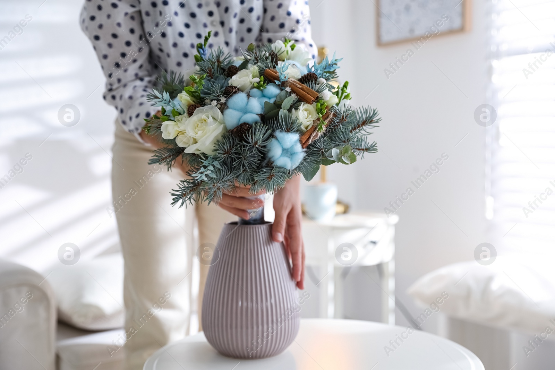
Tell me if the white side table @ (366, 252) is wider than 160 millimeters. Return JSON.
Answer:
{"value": true}
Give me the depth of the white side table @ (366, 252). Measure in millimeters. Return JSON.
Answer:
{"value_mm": 2116}
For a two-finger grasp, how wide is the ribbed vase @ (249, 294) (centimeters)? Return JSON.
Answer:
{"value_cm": 14.6}
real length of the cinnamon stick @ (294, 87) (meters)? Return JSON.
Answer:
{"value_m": 0.085}
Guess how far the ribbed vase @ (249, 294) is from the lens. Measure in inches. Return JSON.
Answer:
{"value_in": 45.6}
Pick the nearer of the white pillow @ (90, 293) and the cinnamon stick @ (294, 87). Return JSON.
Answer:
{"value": "cinnamon stick"}
